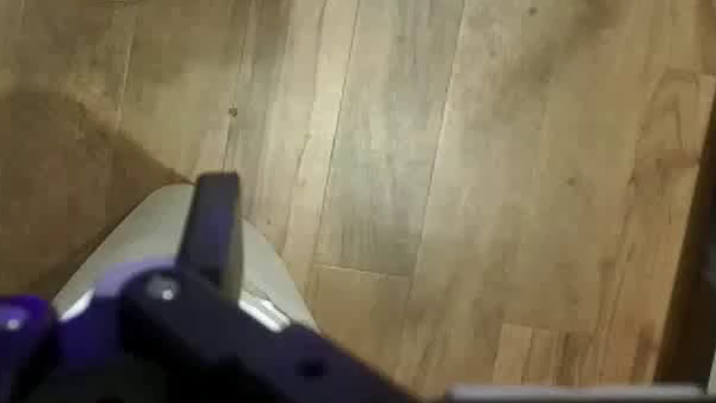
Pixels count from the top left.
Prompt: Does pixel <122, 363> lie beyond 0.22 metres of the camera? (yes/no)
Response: No

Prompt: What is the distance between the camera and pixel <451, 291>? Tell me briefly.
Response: About 1.37 metres.

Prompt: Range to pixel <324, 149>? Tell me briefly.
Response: 1.29 metres, roughly.

